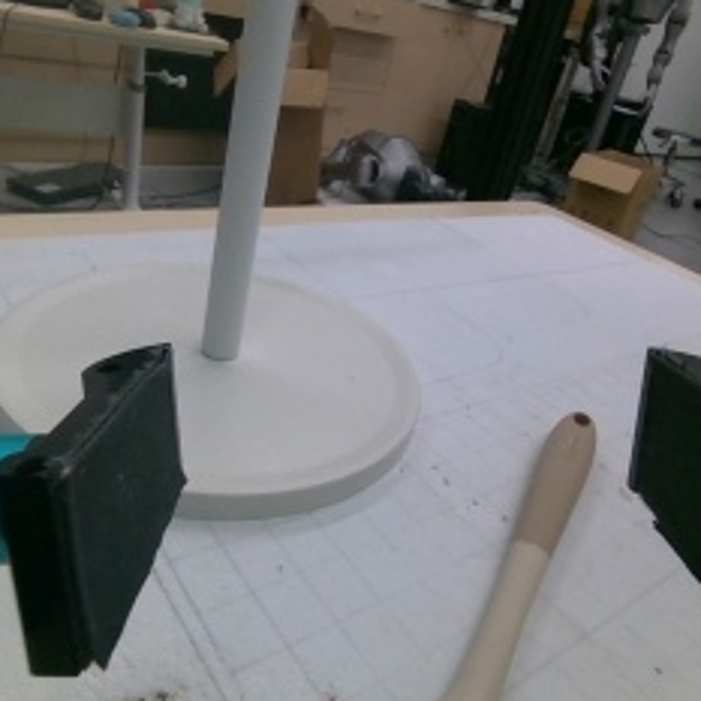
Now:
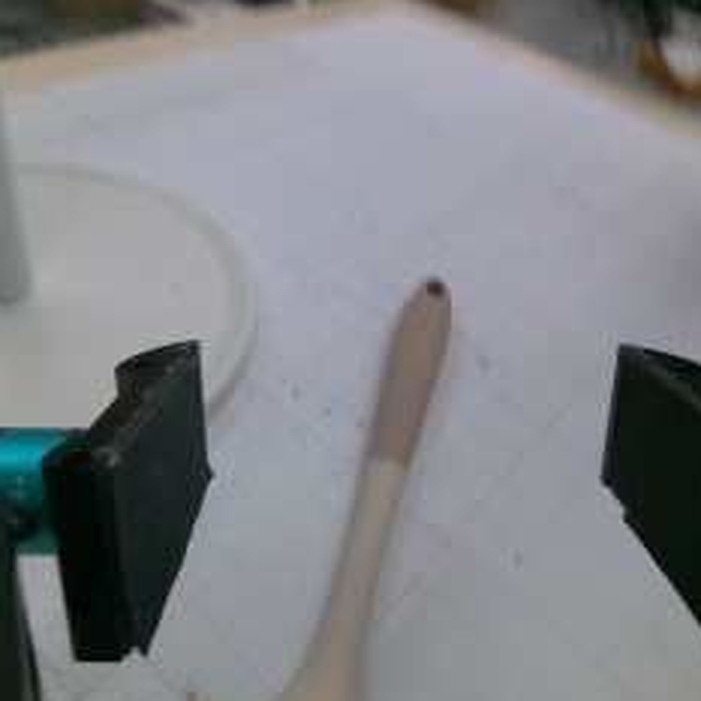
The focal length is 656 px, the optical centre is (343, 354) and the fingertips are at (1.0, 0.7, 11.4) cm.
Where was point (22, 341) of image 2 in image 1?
[225, 392]
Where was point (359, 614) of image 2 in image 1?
[498, 667]
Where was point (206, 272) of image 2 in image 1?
[376, 372]
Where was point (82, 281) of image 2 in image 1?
[277, 358]
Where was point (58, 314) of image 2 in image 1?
[254, 377]
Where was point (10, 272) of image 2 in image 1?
[226, 338]
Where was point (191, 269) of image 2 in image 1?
[363, 367]
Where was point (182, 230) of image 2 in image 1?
[359, 338]
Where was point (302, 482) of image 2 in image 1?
[448, 552]
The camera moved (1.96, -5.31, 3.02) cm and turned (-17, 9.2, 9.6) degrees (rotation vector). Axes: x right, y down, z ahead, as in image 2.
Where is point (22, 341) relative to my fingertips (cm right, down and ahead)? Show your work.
Same point in image 1: (225, 392)
Lens distortion: small
Corrected for the turn = (225, 392) rotated by (17, -9.2, -9.6) degrees = (99, 222)
Parallax in y = 222 - 341 = -119 px
Pixels from centre = 222 - 354 = -132 px
Depth = (focal length × move down - pixels from centre × move ahead) / parallax = (656 × (-5.31) - (-132) × 3.02) / (-119) = (-3483.36 - (-398.64)) / (-119) = -3084.72 / (-119) = 25.9 cm
Right of the camera = (x - centre x) × depth / focal length = (22 - 343) × 25.9 / 656 = -12.7 cm
Down from the camera = (y - centre y) × depth / focal length = (341 - 354) × 25.9 / 656 = -0.5 cm
Offset = (right, down, depth) - fingertips = (-12.7, -0.5, 25.9) - (1.0, 0.7, 11.4) = (-13.7, -1.2, 14.5) cm
Between the fingers? no
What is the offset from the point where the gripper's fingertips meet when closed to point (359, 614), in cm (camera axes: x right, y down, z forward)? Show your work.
Same point in image 1: (498, 667)
Lens distortion: small
Corrected for the turn = (498, 667) rotated by (17, -9.2, -9.6) degrees = (411, 430)
Parallax in y = 430 - 614 = -184 px
Pixels from centre = 430 - 354 = 76 px
Depth = (focal length × move down - pixels from centre × move ahead) / parallax = (656 × (-5.31) - 76 × 3.02) / (-184) = (-3483.36 - 229.52) / (-184) = -3712.88 / (-184) = 20.2 cm
Right of the camera = (x - centre x) × depth / focal length = (359 - 343) × 20.2 / 656 = 0.5 cm
Down from the camera = (y - centre y) × depth / focal length = (614 - 354) × 20.2 / 656 = 8.0 cm
Offset = (right, down, depth) - fingertips = (0.5, 8.0, 20.2) - (1.0, 0.7, 11.4) = (-0.5, 7.3, 8.8) cm
Between the fingers? no
